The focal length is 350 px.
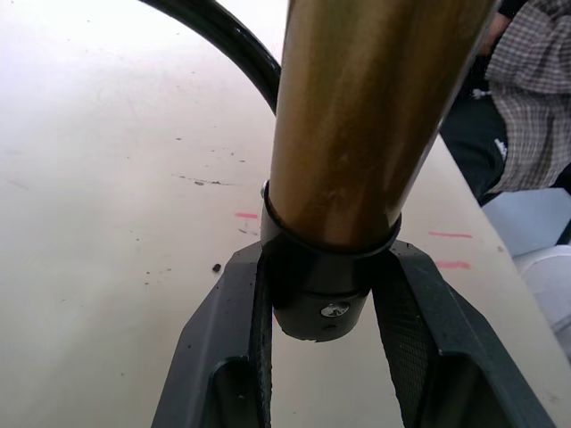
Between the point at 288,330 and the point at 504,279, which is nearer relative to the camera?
the point at 288,330

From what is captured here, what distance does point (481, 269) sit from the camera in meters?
0.150

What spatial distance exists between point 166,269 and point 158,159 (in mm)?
60

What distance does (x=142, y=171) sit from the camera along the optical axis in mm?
154

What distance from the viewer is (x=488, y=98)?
0.726 meters

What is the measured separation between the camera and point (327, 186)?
62mm

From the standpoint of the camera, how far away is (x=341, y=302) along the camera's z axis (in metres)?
0.080

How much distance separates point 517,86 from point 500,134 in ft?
0.387

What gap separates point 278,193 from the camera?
0.071m

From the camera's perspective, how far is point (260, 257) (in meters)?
0.082

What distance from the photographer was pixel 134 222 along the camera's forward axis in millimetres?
136

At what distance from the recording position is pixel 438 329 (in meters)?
0.060

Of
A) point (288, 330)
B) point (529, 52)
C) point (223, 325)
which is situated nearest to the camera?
point (223, 325)

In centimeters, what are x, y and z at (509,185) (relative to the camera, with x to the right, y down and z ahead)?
(47.6, -6.4, 74.6)

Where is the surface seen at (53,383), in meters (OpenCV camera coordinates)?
(-0.063, 0.046, 0.094)

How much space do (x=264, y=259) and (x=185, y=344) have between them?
0.028 metres

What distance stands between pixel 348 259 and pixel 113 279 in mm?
87

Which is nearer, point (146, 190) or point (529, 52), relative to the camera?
point (146, 190)

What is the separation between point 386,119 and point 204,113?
6.01 inches

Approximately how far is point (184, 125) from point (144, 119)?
0.020 m

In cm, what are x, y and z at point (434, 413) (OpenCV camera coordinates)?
(2.7, 3.6, 6.3)

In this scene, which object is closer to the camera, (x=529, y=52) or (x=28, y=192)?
(x=28, y=192)

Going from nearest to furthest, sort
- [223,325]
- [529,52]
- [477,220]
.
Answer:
1. [223,325]
2. [477,220]
3. [529,52]
